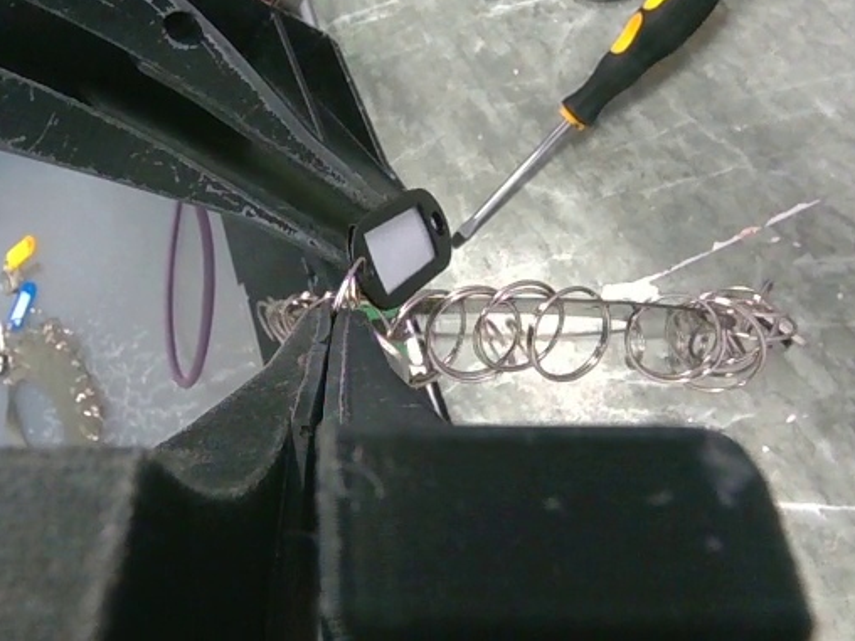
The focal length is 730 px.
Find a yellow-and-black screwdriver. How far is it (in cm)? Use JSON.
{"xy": [672, 14], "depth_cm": 36.4}
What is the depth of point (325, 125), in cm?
20.4
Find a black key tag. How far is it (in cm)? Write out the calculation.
Position in the image: (399, 241)
Opposite edges: (356, 282), (441, 213)
Apparent size = sqrt((441 - 356)^2 + (282 - 213)^2) = 109 px
Physical size ≈ 2.9 cm
Distance from the camera = focal length * physical size / apparent size = 730 * 2.9 / 109 = 19.4 cm
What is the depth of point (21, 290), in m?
0.709
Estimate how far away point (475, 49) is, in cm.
46.2
